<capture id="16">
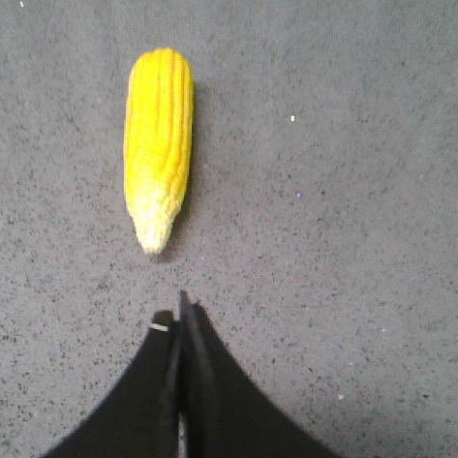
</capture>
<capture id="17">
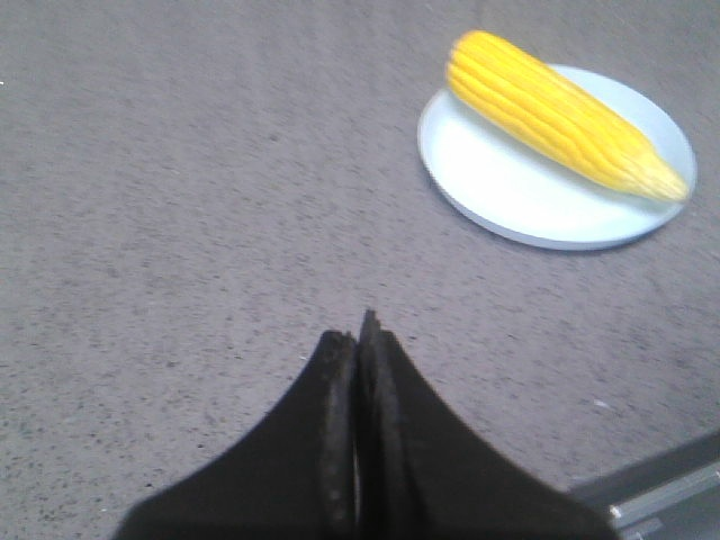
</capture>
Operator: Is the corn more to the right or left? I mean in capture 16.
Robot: left
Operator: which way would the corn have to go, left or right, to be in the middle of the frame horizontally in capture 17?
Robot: left
